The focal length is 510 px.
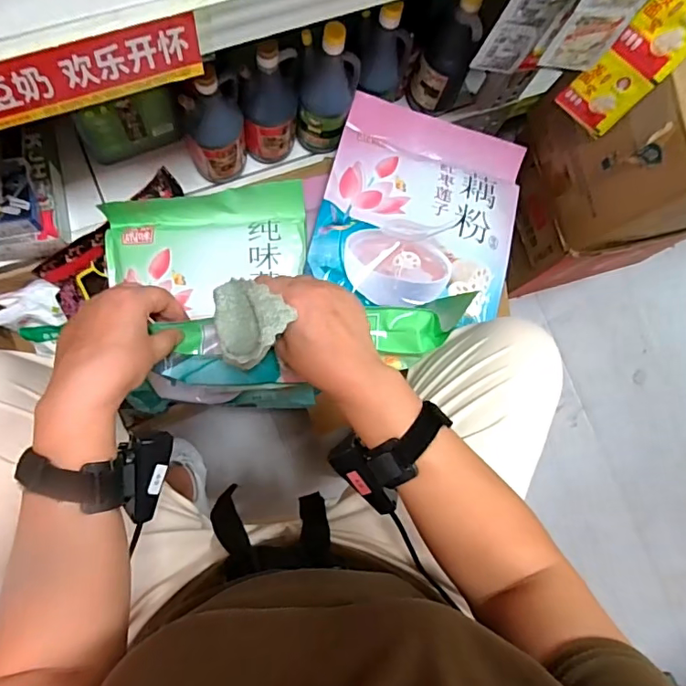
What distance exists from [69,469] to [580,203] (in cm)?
72.8

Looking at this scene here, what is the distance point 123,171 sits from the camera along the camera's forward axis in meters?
0.83

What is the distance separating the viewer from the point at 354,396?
15.91 inches

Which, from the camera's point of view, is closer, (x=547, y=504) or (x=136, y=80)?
(x=136, y=80)

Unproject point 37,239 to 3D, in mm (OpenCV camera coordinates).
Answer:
(-439, -146, 736)

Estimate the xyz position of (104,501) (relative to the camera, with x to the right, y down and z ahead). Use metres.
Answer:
(-0.166, 0.111, 0.343)

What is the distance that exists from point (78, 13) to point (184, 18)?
93 mm

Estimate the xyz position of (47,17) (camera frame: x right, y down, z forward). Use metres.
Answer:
(-0.263, -0.286, 0.471)

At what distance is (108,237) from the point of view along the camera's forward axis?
729 mm

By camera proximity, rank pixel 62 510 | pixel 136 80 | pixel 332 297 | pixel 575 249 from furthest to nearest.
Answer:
pixel 575 249 > pixel 136 80 > pixel 332 297 > pixel 62 510

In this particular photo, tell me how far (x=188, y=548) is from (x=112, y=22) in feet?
1.62

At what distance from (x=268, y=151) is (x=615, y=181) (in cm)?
49.6

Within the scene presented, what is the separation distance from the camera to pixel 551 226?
2.754 feet

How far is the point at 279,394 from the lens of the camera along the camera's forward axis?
70.9cm

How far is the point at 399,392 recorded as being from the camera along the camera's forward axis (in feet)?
1.33

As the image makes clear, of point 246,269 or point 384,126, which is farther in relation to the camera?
point 384,126

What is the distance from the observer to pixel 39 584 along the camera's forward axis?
1.034 feet

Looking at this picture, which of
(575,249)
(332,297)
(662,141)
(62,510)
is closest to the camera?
(62,510)

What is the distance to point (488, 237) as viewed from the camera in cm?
76.2

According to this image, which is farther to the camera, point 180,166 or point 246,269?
point 180,166

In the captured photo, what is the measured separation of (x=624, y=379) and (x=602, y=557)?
14.12 inches

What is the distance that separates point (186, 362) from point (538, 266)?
0.65m

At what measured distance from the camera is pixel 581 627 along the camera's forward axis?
1.094 feet
